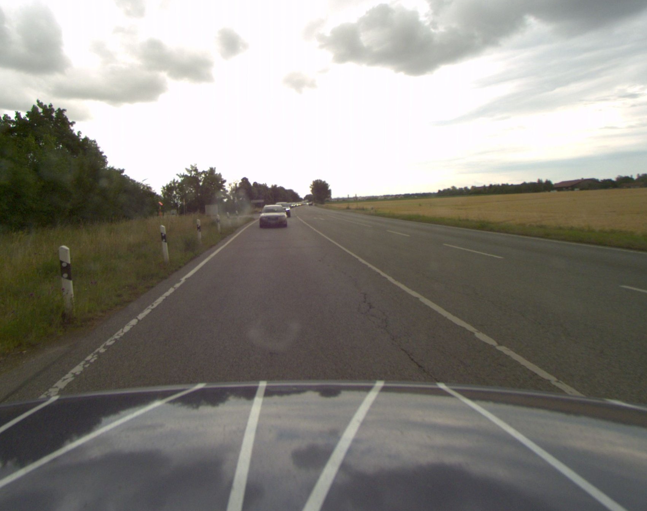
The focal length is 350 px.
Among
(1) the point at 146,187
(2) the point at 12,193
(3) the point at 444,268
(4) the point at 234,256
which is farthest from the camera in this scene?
(1) the point at 146,187

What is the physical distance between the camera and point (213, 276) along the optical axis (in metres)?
7.98

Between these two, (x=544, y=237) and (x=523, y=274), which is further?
(x=544, y=237)

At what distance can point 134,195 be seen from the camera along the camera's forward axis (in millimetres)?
29353

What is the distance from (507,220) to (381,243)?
45.9 ft

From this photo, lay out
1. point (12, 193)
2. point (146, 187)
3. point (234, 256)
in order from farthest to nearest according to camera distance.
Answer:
point (146, 187) > point (12, 193) > point (234, 256)

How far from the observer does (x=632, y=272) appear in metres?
8.64

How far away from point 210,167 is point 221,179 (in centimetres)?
400

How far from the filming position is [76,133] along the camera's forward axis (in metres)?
29.5

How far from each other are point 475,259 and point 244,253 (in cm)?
682

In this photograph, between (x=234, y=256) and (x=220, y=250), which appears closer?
(x=234, y=256)

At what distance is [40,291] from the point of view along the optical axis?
651 centimetres

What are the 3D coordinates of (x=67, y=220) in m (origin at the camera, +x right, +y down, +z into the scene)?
(-16.27, -2.05, 19.46)

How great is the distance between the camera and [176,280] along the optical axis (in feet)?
24.7

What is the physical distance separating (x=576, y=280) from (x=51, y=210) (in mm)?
23265

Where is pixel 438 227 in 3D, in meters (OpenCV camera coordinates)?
(6.15, -1.65, 20.67)

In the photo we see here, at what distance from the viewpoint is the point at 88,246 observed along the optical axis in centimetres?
1156

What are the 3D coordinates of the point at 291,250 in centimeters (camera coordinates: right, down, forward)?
(-119, -19, 1207)

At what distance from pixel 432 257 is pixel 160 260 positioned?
7.74 m

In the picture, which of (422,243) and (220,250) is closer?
(220,250)

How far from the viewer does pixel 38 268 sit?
7311mm

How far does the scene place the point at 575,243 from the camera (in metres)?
13.3

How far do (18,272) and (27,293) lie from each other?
2.43 meters
